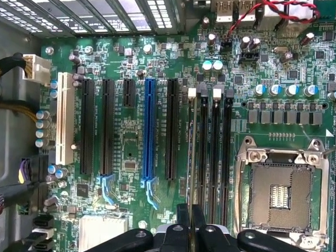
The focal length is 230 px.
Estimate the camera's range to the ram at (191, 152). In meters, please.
0.198 meters
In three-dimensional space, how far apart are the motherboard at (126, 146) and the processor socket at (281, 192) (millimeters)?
145 millimeters
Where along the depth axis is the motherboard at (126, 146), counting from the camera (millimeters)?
215 millimeters
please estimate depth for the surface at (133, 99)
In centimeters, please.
21.0 centimeters
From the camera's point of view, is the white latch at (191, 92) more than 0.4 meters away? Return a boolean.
False
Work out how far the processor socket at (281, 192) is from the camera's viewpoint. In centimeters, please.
19.2 centimeters
